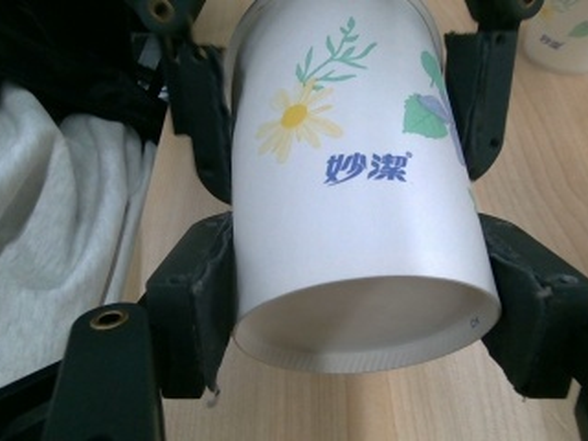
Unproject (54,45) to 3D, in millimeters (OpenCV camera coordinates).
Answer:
(-157, -116, 270)

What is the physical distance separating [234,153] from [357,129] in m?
0.041

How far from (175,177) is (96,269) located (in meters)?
0.079

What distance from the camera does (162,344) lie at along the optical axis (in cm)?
6.9

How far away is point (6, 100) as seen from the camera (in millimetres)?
249

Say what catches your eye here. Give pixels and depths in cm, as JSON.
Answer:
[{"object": "cup", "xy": [361, 201], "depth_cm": 6.7}]

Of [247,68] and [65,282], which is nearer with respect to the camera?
[247,68]

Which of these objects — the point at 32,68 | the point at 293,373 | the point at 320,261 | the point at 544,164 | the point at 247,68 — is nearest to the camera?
the point at 320,261

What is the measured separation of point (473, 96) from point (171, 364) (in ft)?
0.330

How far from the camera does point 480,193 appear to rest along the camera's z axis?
0.227m

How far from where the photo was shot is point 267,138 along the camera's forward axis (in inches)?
3.14

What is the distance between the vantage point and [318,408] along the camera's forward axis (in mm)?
179

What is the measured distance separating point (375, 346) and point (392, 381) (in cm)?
10.6

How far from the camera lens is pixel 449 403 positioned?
0.569ft

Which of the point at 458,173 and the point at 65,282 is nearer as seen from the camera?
the point at 458,173

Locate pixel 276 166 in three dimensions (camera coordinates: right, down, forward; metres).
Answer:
(-0.003, -0.010, 0.076)

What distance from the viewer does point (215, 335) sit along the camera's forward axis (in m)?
0.075

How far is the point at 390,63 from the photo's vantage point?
78 mm
